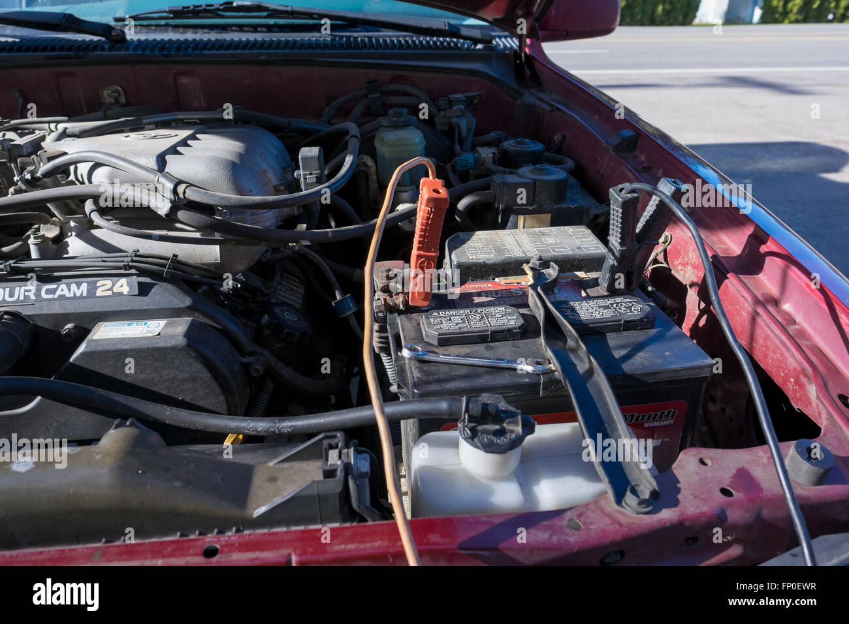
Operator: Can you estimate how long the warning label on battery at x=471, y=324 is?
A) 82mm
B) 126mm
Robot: A
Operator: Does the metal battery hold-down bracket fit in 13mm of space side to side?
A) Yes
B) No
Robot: B
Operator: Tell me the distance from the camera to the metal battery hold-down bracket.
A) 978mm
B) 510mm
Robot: B
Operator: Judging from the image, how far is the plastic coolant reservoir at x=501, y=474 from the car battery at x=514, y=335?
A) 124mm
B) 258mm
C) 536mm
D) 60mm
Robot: A
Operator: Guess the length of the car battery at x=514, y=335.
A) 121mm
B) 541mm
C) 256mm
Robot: C
